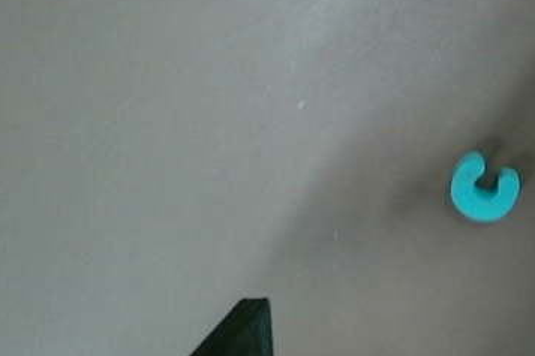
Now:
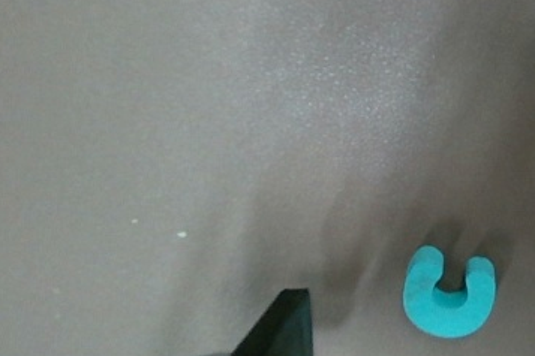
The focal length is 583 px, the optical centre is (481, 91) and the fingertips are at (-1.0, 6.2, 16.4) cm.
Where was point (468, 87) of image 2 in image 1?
[530, 44]
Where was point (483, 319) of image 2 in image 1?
[505, 211]
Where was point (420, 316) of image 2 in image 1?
[461, 200]
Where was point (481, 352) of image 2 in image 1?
[501, 234]
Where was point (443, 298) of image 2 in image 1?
[479, 191]
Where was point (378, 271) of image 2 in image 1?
[437, 161]
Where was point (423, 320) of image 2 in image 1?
[463, 204]
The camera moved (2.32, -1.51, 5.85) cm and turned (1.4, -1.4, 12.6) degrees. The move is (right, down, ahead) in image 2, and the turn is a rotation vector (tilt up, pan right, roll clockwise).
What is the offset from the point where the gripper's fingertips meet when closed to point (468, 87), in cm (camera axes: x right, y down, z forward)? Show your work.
Same point in image 1: (530, 44)
Lens distortion: small
Corrected for the turn = (530, 44) rotated by (-1.4, 1.4, -12.6) degrees = (534, 47)
Shift in x = 534 - 468 = 66 px
Pixels from centre = 534 - 481 = 53 px
Depth = (focal length * move right - pixels from centre * move ahead) / shift = (583 * 2.32 - 53 * 5.85) / 66 = (1352.56 - 310.05) / 66 = 1042.51 / 66 = 15.8 cm
Right of the camera = (x - centre x) * depth / focal length = (468 - 481) * 15.8 / 583 = -0.4 cm
Down from the camera = (y - centre y) * depth / focal length = (87 - 91) * 15.8 / 583 = -0.1 cm
From the fingertips = (right, down, depth) - fingertips = (-0.4, -0.1, 15.8) - (-1.0, 6.2, 16.4) = (0.6, -6.3, -0.6) cm
If I closed now, would that point be between the fingertips? no
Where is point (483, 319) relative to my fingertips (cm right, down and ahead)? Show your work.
Same point in image 1: (505, 211)
Lens distortion: small
Corrected for the turn = (505, 211) rotated by (-1.4, 1.4, -12.6) degrees = (547, 216)
Shift in y = 216 - 319 = -103 px
Pixels from centre = 216 - 91 = 125 px
Depth = (focal length * move down - pixels from centre * move ahead) / shift = (583 * (-1.51) - 125 * 5.85) / (-103) = (-880.33 - 731.25) / (-103) = -1611.58 / (-103) = 15.6 cm
Right of the camera = (x - centre x) * depth / focal length = (483 - 481) * 15.6 / 583 = 0.1 cm
Down from the camera = (y - centre y) * depth / focal length = (319 - 91) * 15.6 / 583 = 6.1 cm
From the fingertips = (right, down, depth) - fingertips = (0.1, 6.1, 15.6) - (-1.0, 6.2, 16.4) = (1.1, -0.1, -0.8) cm
If I closed now, would that point be between the fingertips? yes
